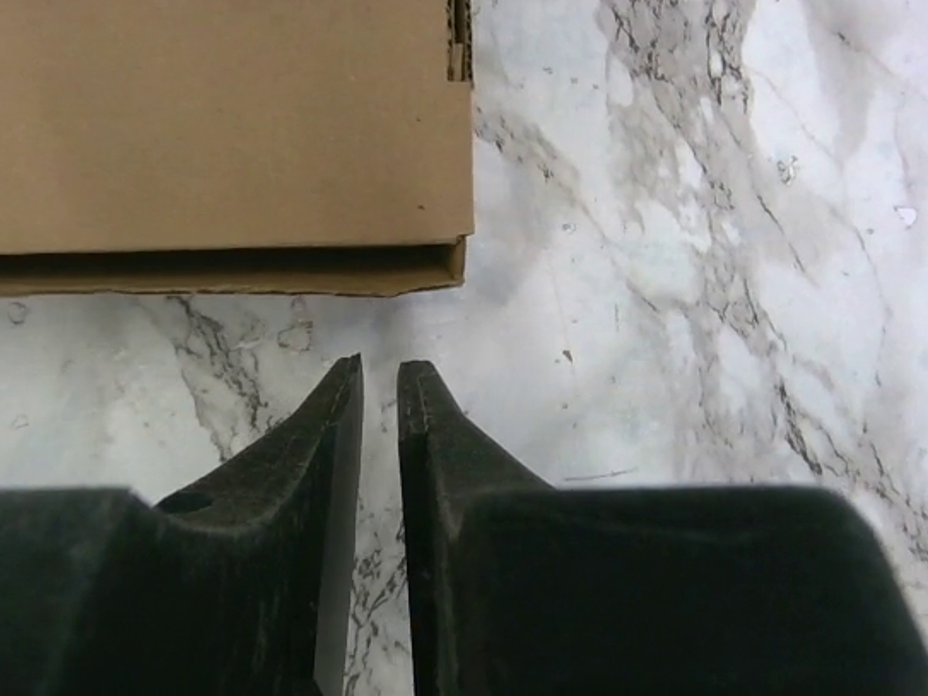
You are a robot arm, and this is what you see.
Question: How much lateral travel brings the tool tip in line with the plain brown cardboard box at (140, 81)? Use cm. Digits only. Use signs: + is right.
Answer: -4.3

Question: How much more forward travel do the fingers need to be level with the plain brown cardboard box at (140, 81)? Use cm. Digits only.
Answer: 2.9

